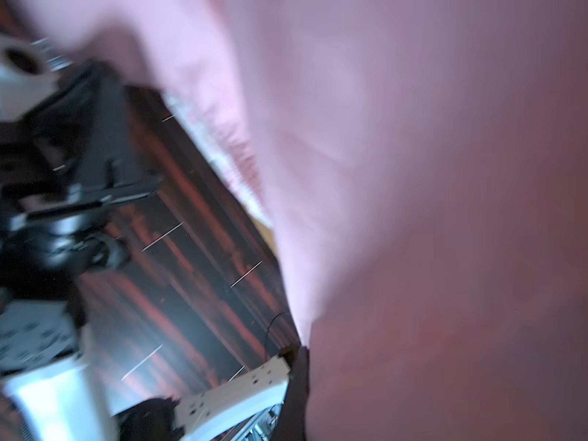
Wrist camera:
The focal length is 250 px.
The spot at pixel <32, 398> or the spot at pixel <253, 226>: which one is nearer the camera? The spot at pixel <32, 398>.
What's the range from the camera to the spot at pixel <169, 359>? Maybe 725 mm.
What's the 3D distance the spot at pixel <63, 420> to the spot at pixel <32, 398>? Somewhere around 40 mm.
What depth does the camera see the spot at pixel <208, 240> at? 735 mm.
